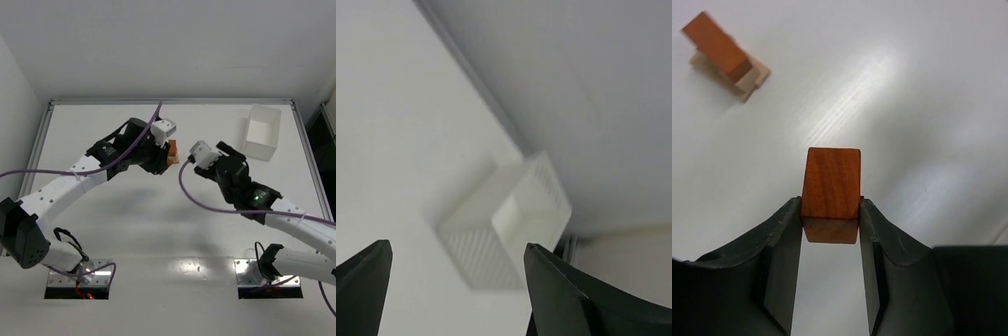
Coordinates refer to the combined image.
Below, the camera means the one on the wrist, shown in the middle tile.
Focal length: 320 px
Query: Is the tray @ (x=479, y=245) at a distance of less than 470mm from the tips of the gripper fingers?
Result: Yes.
